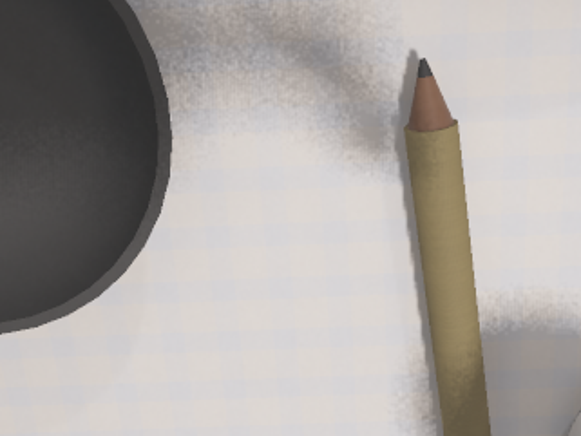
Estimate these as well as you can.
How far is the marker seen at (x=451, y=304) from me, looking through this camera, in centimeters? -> It's about 20.9 centimeters away.
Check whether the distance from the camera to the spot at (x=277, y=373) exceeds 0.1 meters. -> Yep.
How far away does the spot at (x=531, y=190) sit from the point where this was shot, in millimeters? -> The camera is 211 millimeters from the spot at (x=531, y=190).
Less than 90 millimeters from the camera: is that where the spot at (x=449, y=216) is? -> Nope.
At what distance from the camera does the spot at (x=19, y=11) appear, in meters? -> It's roughly 0.200 meters from the lens.
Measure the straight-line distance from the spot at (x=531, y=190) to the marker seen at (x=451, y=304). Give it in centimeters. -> Around 3.5 centimeters.
